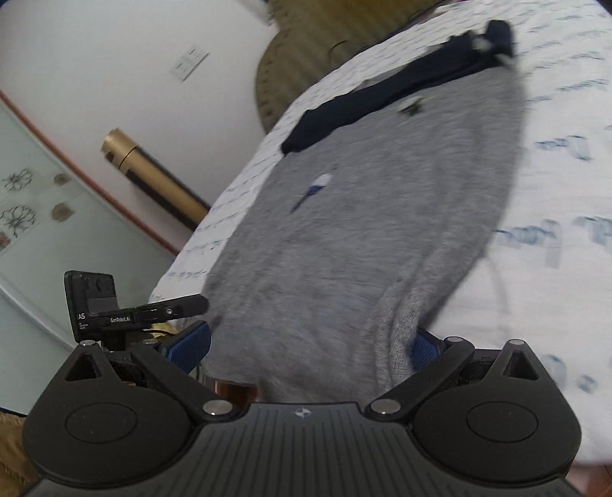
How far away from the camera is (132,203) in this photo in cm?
123.2

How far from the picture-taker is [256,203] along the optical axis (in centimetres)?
44.8

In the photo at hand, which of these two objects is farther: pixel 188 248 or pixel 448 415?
pixel 188 248

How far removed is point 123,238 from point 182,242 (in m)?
0.321

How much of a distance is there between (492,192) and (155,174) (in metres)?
1.148

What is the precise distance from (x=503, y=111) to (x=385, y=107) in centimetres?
20.5

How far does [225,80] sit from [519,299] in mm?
1311

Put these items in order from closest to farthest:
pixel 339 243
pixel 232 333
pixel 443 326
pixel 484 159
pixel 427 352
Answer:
1. pixel 427 352
2. pixel 443 326
3. pixel 484 159
4. pixel 339 243
5. pixel 232 333

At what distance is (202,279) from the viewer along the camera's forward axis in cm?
43.8

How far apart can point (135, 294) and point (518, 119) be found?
122.6 centimetres

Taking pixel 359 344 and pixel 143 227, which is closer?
pixel 359 344

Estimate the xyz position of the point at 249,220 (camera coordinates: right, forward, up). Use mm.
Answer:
(-78, 418, 53)

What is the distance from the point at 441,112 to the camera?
8.80 inches

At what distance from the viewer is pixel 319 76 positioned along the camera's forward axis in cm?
106.8

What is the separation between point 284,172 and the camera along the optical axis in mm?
436

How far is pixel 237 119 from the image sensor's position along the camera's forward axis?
3.742 ft

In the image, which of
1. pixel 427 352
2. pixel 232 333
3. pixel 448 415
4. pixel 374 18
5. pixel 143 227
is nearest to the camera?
pixel 448 415

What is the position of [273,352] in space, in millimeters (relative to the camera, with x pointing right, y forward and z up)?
(-20, 189, -66)

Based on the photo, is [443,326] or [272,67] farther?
[272,67]

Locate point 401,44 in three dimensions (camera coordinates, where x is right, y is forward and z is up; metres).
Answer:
(0.248, 0.545, 0.534)

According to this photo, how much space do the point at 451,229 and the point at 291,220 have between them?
190 mm

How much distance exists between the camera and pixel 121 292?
0.956m

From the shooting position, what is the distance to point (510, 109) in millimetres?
153
